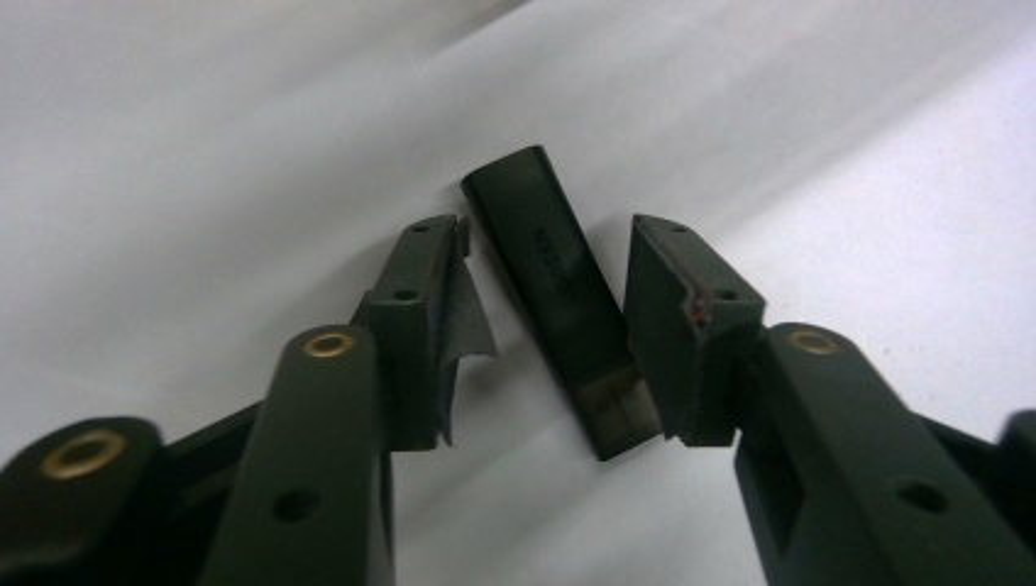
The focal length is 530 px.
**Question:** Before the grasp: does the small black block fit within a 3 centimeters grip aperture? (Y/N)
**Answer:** Y.

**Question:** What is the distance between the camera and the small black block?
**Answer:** 10.6 centimeters.

